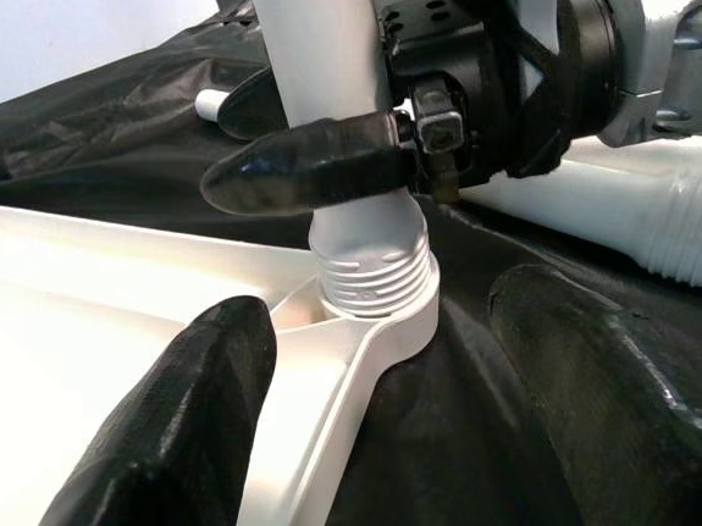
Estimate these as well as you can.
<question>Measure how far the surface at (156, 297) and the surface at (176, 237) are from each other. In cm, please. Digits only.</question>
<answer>2.8</answer>
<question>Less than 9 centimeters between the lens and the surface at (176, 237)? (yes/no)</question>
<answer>No.</answer>
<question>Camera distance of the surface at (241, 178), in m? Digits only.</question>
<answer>0.139</answer>
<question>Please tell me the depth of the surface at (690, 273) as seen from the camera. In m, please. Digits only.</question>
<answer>0.209</answer>
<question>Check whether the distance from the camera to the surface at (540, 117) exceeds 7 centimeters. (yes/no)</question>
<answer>Yes.</answer>
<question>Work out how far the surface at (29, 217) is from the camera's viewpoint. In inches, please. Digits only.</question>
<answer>9.7</answer>
